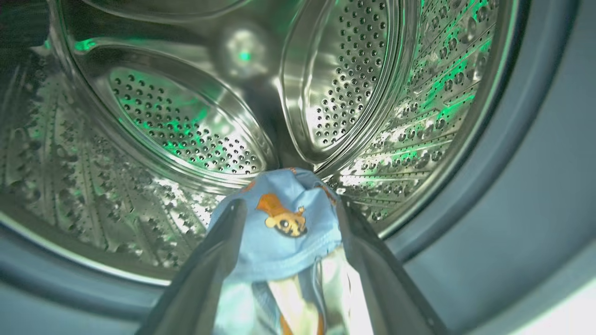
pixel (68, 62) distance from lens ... 26 cm
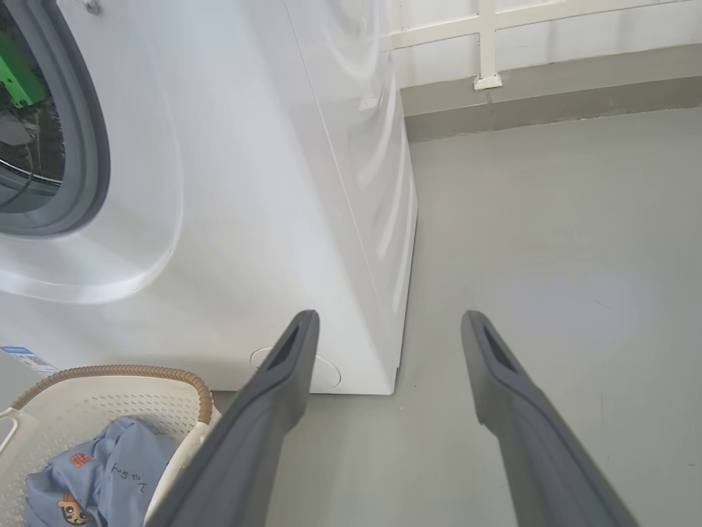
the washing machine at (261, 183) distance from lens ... 23 cm
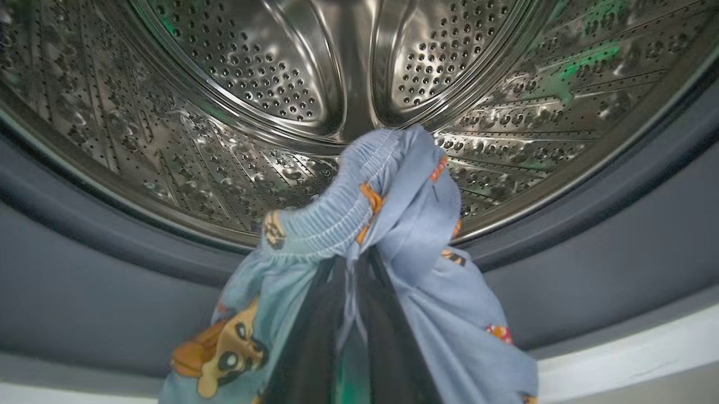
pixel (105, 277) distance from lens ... 12 cm
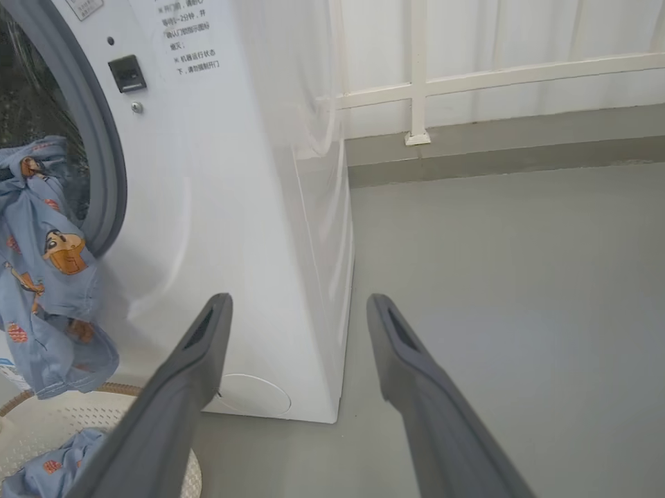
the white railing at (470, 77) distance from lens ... 86 cm
